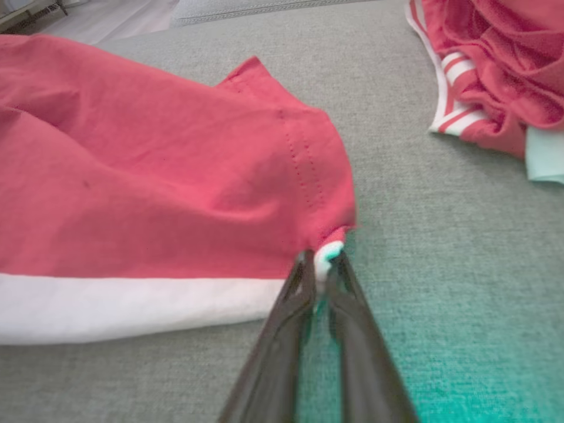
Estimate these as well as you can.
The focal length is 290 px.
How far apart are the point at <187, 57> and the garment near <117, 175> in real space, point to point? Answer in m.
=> 0.148
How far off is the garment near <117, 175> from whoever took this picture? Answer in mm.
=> 113
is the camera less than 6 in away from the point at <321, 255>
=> yes
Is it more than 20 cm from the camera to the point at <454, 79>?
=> no
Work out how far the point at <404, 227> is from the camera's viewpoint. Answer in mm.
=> 102
